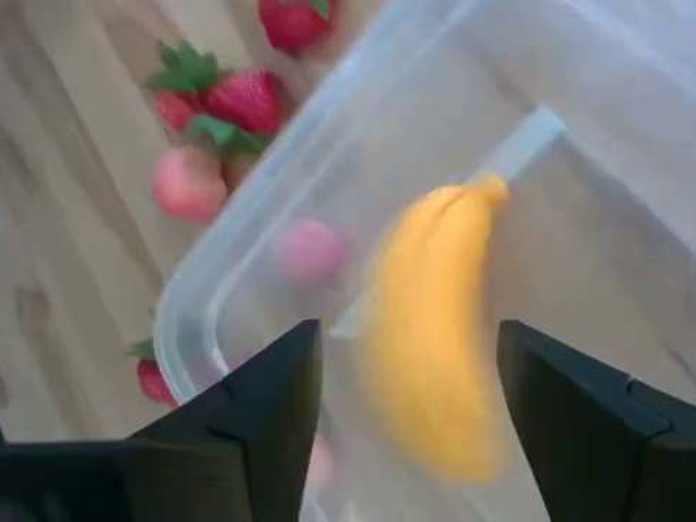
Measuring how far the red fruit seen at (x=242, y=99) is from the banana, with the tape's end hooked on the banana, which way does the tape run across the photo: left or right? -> left
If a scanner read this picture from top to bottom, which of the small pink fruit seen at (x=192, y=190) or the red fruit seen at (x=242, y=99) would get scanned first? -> the red fruit
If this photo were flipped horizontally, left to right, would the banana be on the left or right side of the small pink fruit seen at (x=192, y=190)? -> left
